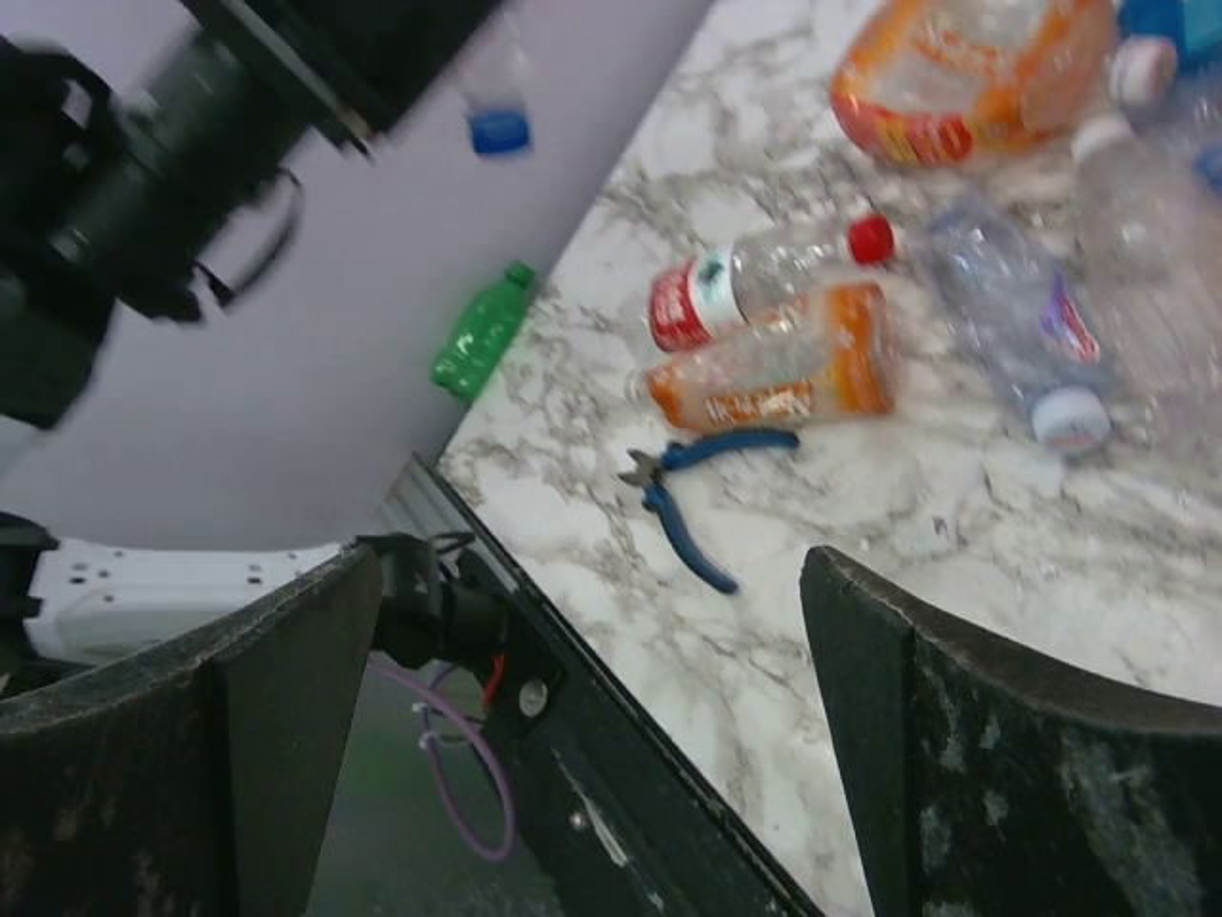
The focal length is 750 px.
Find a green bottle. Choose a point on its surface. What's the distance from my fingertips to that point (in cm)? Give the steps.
Where the fingertips would meet: pixel (587, 562), depth ≈ 14.9 cm
Green bottle: pixel (485, 329), depth ≈ 80.4 cm
Forward = object depth - fingertip depth = 80.4 - 14.9 = 65.5 cm
Right of the fingertips ≈ -13.5 cm
Down from the fingertips ≈ -16.4 cm
Straight-line distance = √(forward² + right² + down²) = √(65.5² + (-13.5)² + (-16.4)²) = 68.9 cm
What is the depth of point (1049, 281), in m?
0.429
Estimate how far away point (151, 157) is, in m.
0.282
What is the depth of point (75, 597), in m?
0.467
